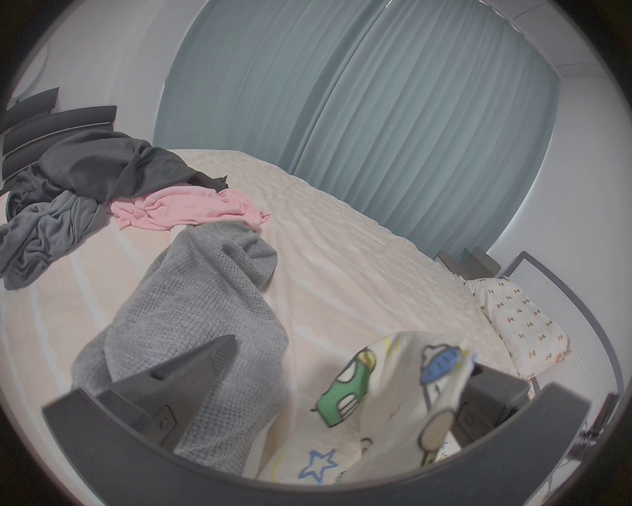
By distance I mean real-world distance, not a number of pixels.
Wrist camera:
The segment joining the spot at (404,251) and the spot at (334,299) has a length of 56.6 cm.
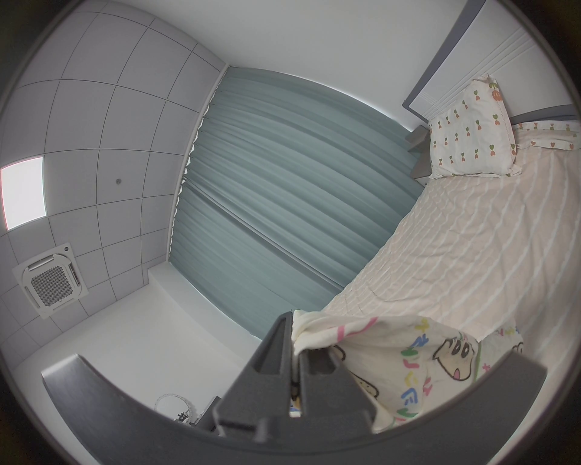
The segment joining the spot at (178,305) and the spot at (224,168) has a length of 219.7 cm.
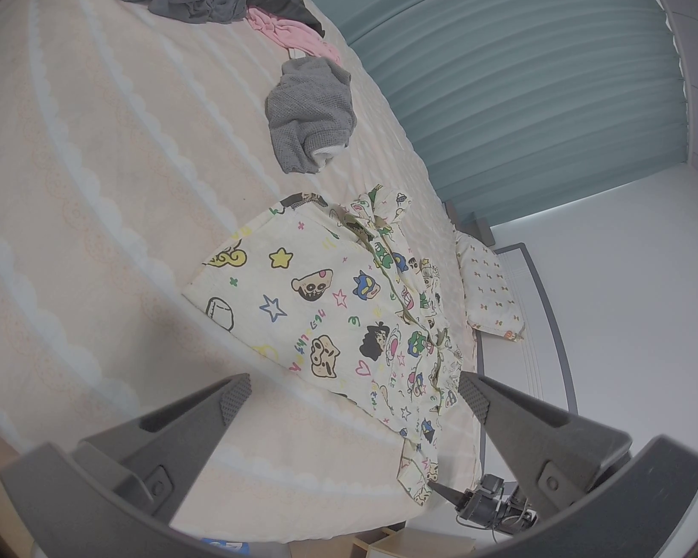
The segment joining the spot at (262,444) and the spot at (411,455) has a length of 28.7 cm.
